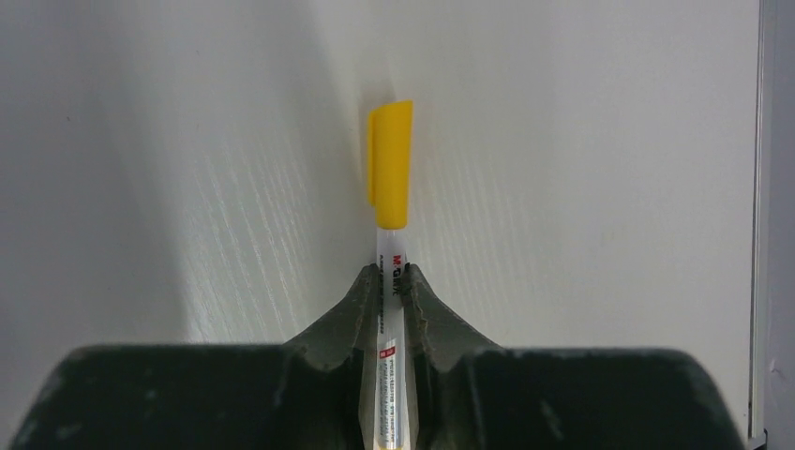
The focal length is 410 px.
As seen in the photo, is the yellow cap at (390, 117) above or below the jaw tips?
Above.

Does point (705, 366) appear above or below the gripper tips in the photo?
Below.

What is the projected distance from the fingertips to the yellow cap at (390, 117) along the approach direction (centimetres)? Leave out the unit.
2.9

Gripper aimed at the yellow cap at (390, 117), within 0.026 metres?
No.

